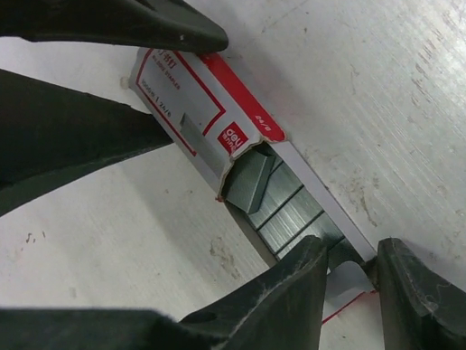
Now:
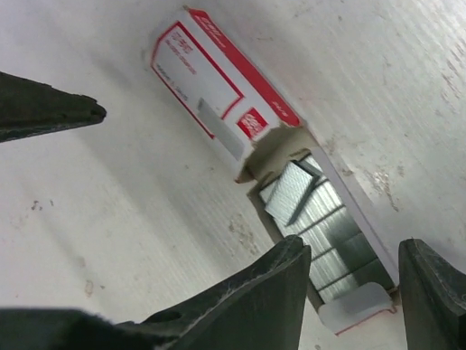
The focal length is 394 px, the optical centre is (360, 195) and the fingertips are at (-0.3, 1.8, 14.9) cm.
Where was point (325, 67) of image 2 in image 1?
[295, 80]
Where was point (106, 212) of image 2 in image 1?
[93, 241]
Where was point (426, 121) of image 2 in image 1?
[399, 129]
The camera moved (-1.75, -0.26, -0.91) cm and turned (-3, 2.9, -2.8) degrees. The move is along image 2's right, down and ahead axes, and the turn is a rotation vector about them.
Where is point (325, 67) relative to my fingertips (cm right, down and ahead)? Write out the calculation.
Match in image 1: (295, 80)
Lens distortion: small
Without the rotation = (295, 80) rotated by (3, -2.9, 2.8) degrees = (279, 52)
Disparity in x = 279 − 325 = -46 px
Pixels from centre = 279 − 360 = -81 px
Depth = (focal length × move right − pixels from centre × move ahead) / disparity = (394 × (-1.75) − (-81) × (-0.91)) / (-46) = (-689.5 − 73.71) / (-46) = -763.21 / (-46) = 16.6 cm
Right of the camera = (x − centre x) × depth / focal length = (325 − 360) × 16.6 / 394 = -1.5 cm
Down from the camera = (y − centre y) × depth / focal length = (67 − 195) × 16.6 / 394 = -5.4 cm
From the fingertips = (right, down, depth) − fingertips = (-1.5, -5.4, 16.6) − (-0.3, 1.8, 14.9) = (-1.2, -7.2, 1.7) cm
Is that point where the fingertips would close? no
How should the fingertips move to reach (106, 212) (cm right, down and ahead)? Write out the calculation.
Match in image 1: (93, 241)
Lens distortion: small
Without the rotation = (93, 241) rotated by (3, -2.9, 2.8) degrees = (62, 208)
Disparity in x = 62 − 106 = -44 px
Pixels from centre = 62 − 360 = -298 px
Depth = (focal length × move right − pixels from centre × move ahead) / disparity = (394 × (-1.75) − (-298) × (-0.91)) / (-44) = (-689.5 − 271.18) / (-44) = -960.68 / (-44) = 21.8 cm
Right of the camera ≈ -14.2 cm
Down from the camera ≈ 0.9 cm
From the fingertips = (right, down, depth) − fingertips = (-14.2, 0.9, 21.8) − (-0.3, 1.8, 14.9) = (-13.9, -0.9, 6.9) cm
Is that point where the fingertips would close? no
